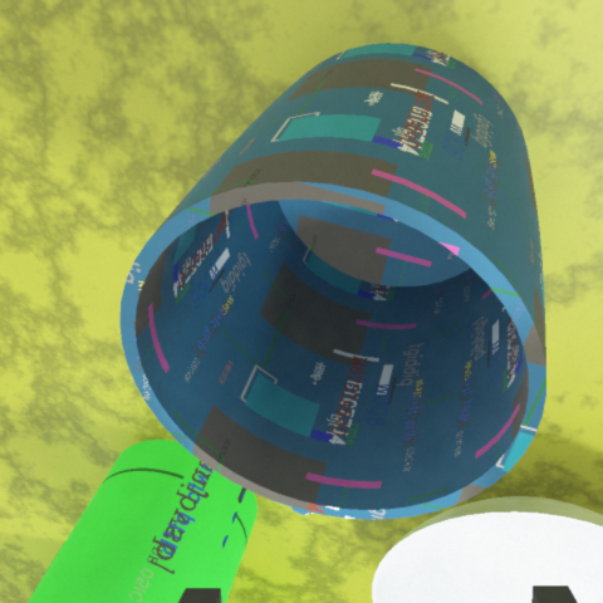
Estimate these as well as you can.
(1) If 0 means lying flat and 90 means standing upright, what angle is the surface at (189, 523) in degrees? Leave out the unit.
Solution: 90
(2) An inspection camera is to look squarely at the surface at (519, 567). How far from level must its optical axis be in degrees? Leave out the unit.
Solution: 90
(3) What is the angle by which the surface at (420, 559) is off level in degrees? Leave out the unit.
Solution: 43
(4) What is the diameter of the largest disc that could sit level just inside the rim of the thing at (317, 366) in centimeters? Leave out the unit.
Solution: 7.7
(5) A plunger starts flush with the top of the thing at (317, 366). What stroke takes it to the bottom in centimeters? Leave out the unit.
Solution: 8.4
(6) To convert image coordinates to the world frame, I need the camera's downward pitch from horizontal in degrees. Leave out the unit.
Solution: 51
